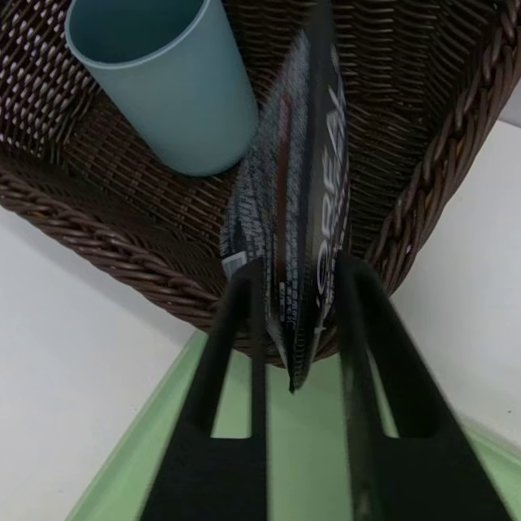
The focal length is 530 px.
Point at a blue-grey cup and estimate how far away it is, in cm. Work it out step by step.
Location: (193, 100)
Edges: (111, 98), (239, 53)
Span in the image = sqrt((239 - 111)**2 + (98 - 53)**2) = 136 px
Physical span ~ 6.7 cm
Depth = focal length * physical span / span in the image = 530 * 6.7 / 136 = 26.1 cm
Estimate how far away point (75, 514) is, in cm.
28.2
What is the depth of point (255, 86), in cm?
34.3
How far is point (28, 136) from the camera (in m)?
0.347
